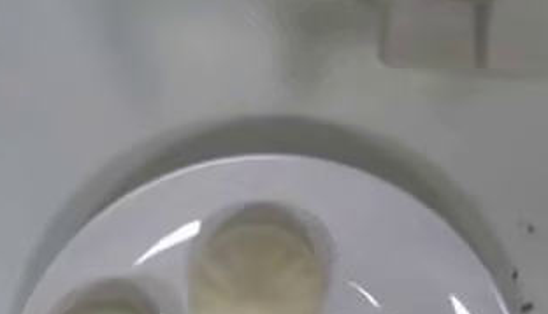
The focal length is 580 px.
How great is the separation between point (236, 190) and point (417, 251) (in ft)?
0.371

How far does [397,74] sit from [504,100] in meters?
0.069

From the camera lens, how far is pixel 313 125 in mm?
363

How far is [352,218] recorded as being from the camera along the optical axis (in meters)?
0.343

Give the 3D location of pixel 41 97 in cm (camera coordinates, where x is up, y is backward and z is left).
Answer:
(3.6, -35.2, 14.2)

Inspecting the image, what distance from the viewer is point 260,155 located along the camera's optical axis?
13.14 inches

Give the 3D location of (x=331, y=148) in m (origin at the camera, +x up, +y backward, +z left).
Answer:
(0.005, -0.363, -0.035)

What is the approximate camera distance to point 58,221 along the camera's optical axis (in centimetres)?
34.9

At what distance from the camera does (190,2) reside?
36.2 centimetres

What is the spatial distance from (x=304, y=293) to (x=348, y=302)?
27 mm

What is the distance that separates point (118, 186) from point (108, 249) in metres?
0.042

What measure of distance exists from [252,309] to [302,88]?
0.138 meters

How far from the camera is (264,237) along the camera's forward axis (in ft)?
1.123

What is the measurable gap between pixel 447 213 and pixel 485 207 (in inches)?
0.97

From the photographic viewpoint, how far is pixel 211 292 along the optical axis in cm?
34.4

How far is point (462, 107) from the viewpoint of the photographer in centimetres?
36.9

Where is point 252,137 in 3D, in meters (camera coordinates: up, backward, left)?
(0.011, -0.360, 0.014)

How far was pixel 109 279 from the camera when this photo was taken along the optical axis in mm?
332

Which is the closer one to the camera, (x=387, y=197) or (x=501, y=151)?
(x=387, y=197)
